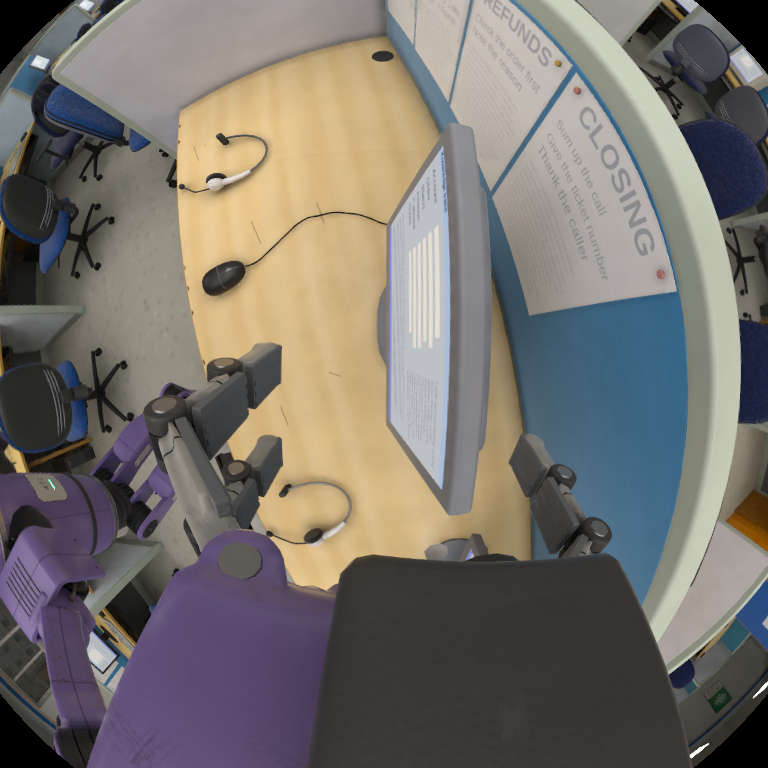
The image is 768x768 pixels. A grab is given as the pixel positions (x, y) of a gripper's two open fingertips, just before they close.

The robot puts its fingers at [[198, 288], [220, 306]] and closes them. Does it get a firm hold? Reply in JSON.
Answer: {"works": false, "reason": "slips"}

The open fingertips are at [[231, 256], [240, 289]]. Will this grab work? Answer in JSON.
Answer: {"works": true}

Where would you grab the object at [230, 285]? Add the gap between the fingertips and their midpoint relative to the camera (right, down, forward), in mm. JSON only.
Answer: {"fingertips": [[223, 260], [234, 293]], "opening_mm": 85, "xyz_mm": [-333, -231, 551]}

